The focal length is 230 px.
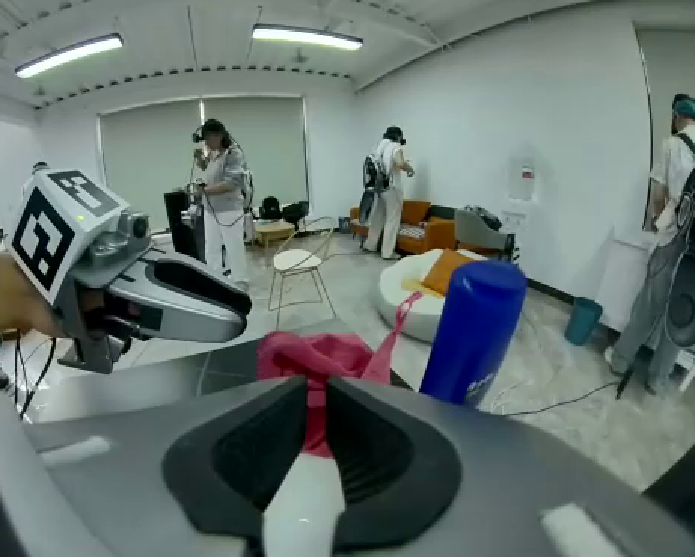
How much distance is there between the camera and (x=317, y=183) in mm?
3608

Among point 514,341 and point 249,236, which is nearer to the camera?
point 514,341

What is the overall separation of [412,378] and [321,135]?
3.66 meters

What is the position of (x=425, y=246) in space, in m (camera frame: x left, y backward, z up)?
(-0.840, -2.368, 0.330)

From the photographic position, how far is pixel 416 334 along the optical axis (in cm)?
142.2

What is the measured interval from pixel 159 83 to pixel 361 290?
12.733ft

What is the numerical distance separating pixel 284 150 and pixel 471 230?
9.981 ft

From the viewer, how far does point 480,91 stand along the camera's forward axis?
5.842 ft

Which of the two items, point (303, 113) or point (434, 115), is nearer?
point (434, 115)

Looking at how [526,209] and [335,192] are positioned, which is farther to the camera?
[335,192]

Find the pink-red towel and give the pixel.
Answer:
(317, 358)

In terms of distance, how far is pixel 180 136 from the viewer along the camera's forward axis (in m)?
2.39

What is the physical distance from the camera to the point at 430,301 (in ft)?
4.66

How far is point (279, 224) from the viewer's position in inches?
115.42

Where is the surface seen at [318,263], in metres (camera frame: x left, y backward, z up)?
(0.182, -1.432, 0.096)

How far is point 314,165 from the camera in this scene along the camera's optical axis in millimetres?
3462

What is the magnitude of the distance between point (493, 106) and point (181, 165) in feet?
13.20

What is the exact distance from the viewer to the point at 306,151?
3331 mm
